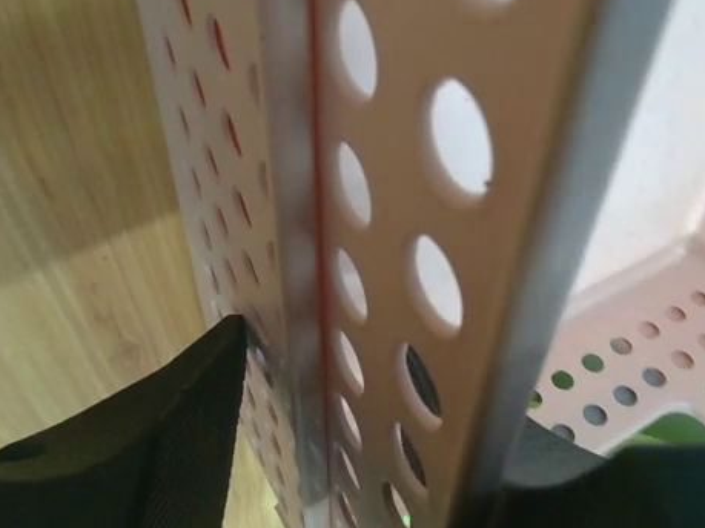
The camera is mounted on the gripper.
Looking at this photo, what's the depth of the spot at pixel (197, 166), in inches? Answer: 5.0
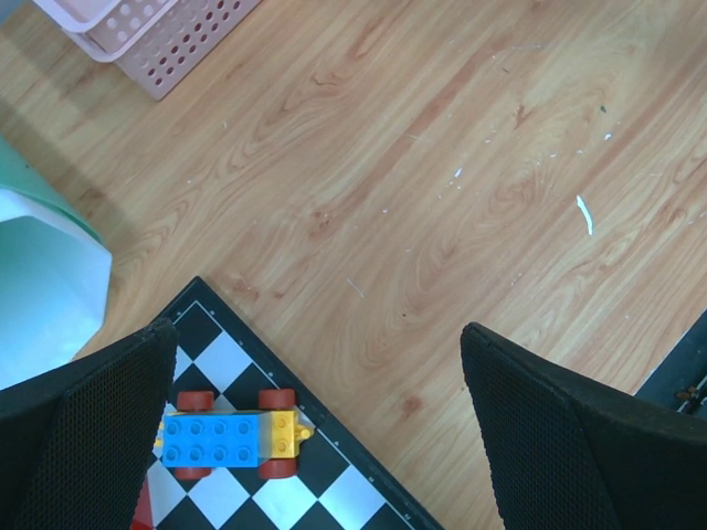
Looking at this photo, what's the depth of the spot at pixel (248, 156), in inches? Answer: 17.1
